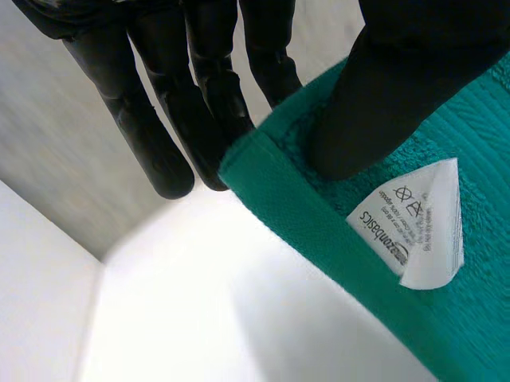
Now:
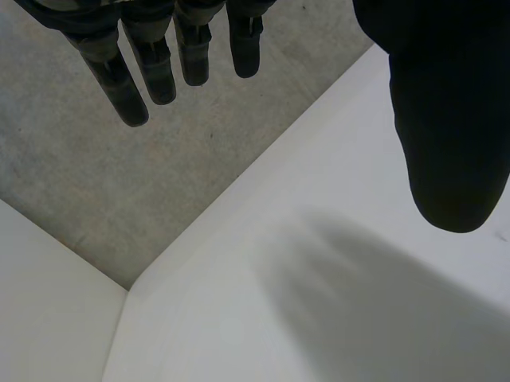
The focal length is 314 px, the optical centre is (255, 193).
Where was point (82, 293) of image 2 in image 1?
[64, 263]
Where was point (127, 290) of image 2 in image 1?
[101, 262]
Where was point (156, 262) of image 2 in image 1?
[132, 239]
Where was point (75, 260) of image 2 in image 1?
[55, 231]
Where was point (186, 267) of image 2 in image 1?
[166, 249]
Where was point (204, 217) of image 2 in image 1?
[182, 204]
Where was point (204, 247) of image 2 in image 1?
[183, 233]
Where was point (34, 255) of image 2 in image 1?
[20, 226]
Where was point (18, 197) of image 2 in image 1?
[1, 167]
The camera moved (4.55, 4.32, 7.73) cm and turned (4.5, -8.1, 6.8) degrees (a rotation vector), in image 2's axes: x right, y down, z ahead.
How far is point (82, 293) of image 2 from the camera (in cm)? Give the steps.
In image 1: (64, 263)
Lens distortion: small
Corrected for the turn = (64, 263) rotated by (-4.5, 8.1, -6.8) degrees = (127, 302)
Parallax in x = 127 − 82 = 45 px
Pixels from centre = 127 − 255 = -128 px
Depth = (focal length × move right − pixels from centre × move ahead) ÷ parallax = (314 × 4.55 − (-128) × 7.73) ÷ 45 = (1428.7 − (-989.44)) ÷ 45 = 2418.14 ÷ 45 = 53.7 cm
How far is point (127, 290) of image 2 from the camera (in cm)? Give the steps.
In image 1: (101, 262)
Lens distortion: small
Corrected for the turn = (101, 262) rotated by (-4.5, 8.1, -6.8) degrees = (160, 299)
Parallax in x = 160 − 127 = 33 px
Pixels from centre = 160 − 255 = -95 px
Depth = (focal length × move right − pixels from centre × move ahead) ÷ parallax = (314 × 4.55 − (-95) × 7.73) ÷ 33 = (1428.7 − (-734.35)) ÷ 33 = 2163.05 ÷ 33 = 65.5 cm
